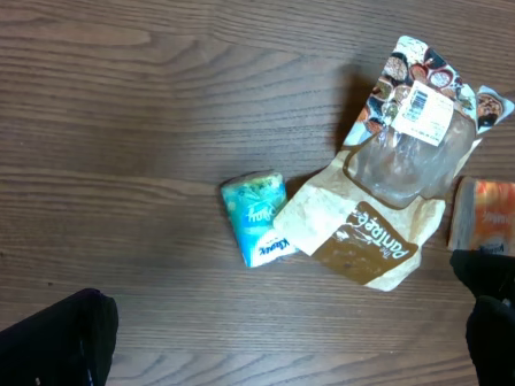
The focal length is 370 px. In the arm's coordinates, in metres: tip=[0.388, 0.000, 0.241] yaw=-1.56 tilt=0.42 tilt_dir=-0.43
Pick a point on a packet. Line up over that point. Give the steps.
Packet: at (360, 217)
Spot straight below the gripper: (238, 201)
Error right in the image ~ 0.097 m
Error up in the image ~ -0.011 m
Image right, in the arm's axes = (cos(yaw), sin(yaw)) = (cos(-1.56), sin(-1.56)) = (0.011, -1.000)
Image up, in the arm's axes = (-sin(yaw), cos(yaw)) = (1.000, 0.011)
Move = error right * image right + error up * image up = 0.097 * (0.011, -1.000) + (-0.011) * (1.000, 0.011) = (-0.010, -0.097) m
New position = tip + move = (0.388, 0.000) + (-0.010, -0.097) = (0.378, -0.097) m
Distance to move = sqrt((-0.010)**2 + (-0.097)**2) = 0.098 m
Lined up before the move (within 0.02 m)? 0.098 >= 0.02, so no
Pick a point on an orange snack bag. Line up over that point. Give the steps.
Orange snack bag: at (485, 206)
Spot straight below the gripper: (238, 201)
Error right in the image ~ 0.231 m
Error up in the image ~ -0.006 m
Image right, in the arm's axes = (cos(yaw), sin(yaw)) = (cos(-1.56), sin(-1.56)) = (0.011, -1.000)
Image up, in the arm's axes = (-sin(yaw), cos(yaw)) = (1.000, 0.011)
Move = error right * image right + error up * image up = 0.231 * (0.011, -1.000) + (-0.006) * (1.000, 0.011) = (-0.003, -0.231) m
New position = tip + move = (0.388, 0.000) + (-0.003, -0.231) = (0.385, -0.231) m
Distance to move = sqrt((-0.003)**2 + (-0.231)**2) = 0.231 m
Lined up before the move (within 0.02 m)? 0.231 >= 0.02, so no
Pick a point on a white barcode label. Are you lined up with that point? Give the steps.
White barcode label: at (421, 121)
Spot straight below the gripper: (238, 201)
Error right in the image ~ 0.141 m
Error up in the image ~ 0.067 m
Image right, in the arm's axes = (cos(yaw), sin(yaw)) = (cos(-1.56), sin(-1.56)) = (0.011, -1.000)
Image up, in the arm's axes = (-sin(yaw), cos(yaw)) = (1.000, 0.011)
Move = error right * image right + error up * image up = 0.141 * (0.011, -1.000) + 0.067 * (1.000, 0.011) = (0.069, -0.140) m
New position = tip + move = (0.388, 0.000) + (0.069, -0.140) = (0.457, -0.140) m
Distance to move = sqrt(0.069**2 + (-0.140)**2) = 0.156 m
Lined up (within 0.02 m)? 0.156 >= 0.02, so no
